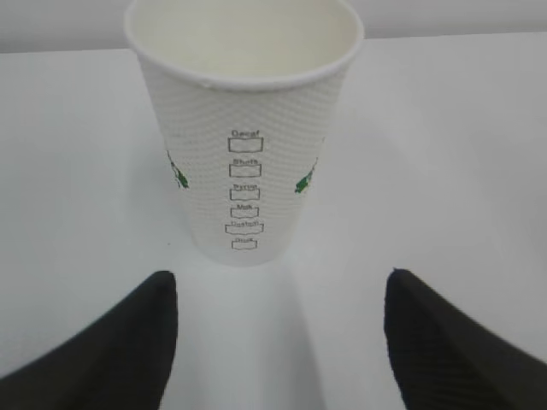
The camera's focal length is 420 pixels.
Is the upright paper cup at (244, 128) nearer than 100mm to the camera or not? No.
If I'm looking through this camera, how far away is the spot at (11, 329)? That's 18.6cm.
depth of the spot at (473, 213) Around 25.0cm.
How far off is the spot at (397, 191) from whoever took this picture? 26.1cm, roughly.
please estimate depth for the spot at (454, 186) 26.6cm.
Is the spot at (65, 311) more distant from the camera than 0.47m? No.
